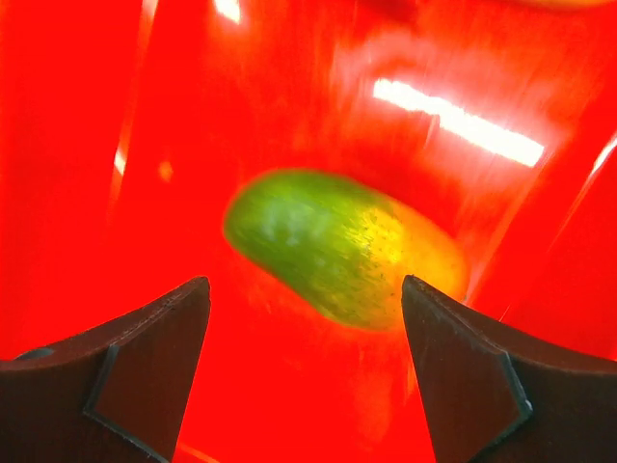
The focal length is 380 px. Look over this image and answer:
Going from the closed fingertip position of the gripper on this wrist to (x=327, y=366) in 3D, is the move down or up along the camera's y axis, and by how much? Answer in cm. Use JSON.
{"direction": "down", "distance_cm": 6.5}

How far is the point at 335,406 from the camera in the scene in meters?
0.251

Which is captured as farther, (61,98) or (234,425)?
(234,425)

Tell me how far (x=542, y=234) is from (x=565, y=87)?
0.070m

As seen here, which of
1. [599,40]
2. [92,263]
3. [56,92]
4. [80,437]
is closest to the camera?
[80,437]

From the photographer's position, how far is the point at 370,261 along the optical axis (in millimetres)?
158

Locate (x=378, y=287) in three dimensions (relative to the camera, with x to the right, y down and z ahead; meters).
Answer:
(0.029, 0.022, 0.160)

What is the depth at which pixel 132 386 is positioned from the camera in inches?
3.33

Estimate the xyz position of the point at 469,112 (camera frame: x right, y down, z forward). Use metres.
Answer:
(0.078, -0.060, 0.182)

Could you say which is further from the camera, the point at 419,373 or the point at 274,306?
the point at 274,306

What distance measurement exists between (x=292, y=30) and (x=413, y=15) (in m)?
0.059

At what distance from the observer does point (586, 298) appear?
158 millimetres

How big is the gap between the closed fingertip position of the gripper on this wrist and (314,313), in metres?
0.090

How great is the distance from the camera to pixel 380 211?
0.540 feet

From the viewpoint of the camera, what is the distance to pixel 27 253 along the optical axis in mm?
214

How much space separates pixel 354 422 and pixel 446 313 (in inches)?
7.14

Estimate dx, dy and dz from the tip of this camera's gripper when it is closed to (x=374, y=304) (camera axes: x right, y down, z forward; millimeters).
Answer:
(30, 10, 14)

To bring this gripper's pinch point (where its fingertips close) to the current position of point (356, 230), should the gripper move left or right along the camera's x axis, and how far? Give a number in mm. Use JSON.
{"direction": "right", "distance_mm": 21}

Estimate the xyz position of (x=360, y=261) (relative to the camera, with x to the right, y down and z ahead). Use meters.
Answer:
(0.021, 0.011, 0.159)

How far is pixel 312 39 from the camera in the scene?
0.191m

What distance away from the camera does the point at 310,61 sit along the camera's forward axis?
19.4 cm

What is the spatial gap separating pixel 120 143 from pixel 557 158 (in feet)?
0.800

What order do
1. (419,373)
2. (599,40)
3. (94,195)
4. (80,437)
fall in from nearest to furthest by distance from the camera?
(80,437) < (419,373) < (599,40) < (94,195)

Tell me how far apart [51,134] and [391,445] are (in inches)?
10.78

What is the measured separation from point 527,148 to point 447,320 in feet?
0.405

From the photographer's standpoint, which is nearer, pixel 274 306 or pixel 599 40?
pixel 599 40

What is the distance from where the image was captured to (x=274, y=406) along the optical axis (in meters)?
0.264
